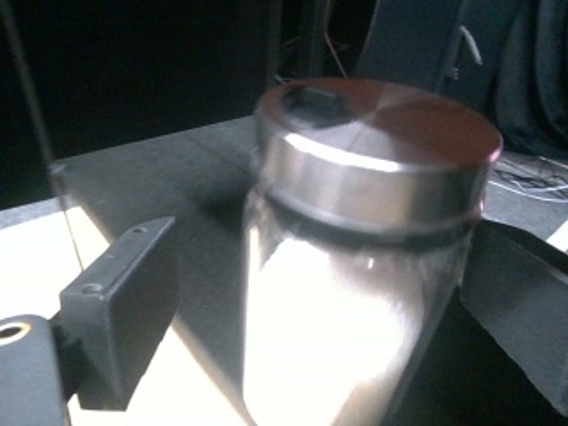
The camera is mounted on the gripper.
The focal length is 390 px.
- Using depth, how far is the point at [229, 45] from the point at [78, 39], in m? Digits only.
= 0.356
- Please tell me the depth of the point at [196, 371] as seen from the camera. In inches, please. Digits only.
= 14.2
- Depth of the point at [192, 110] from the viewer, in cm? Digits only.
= 104.5
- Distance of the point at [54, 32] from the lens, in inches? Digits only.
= 31.5
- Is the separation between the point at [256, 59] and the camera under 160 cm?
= yes
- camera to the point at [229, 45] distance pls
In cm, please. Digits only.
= 100.7
